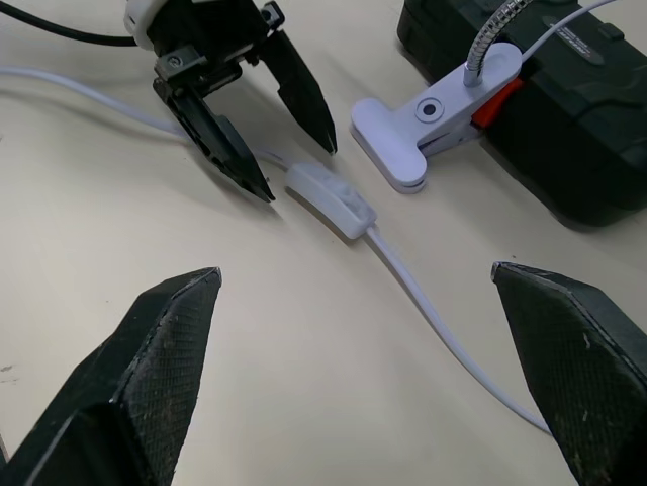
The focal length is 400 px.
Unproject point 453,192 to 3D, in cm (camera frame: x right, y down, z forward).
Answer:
(9.6, -3.6, 28.4)

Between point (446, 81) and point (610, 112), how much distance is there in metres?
0.11

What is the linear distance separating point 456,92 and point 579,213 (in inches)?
4.80

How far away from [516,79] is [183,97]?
21.4 centimetres

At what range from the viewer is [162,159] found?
0.24 m

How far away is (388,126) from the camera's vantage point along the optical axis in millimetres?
277

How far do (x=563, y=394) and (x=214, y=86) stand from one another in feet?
0.76

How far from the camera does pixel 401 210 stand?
267 mm

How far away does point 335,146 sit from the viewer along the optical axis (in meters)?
0.26

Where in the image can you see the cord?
(445, 328)

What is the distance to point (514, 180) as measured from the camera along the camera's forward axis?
0.30 metres

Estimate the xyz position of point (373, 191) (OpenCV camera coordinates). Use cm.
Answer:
(3.7, -3.4, 27.0)

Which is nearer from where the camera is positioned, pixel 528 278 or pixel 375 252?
pixel 528 278

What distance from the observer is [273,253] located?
0.751 ft

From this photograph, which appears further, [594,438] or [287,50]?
[287,50]

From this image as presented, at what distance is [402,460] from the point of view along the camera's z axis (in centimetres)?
18.6

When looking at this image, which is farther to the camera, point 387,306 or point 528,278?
point 387,306

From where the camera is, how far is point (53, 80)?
10.06 inches
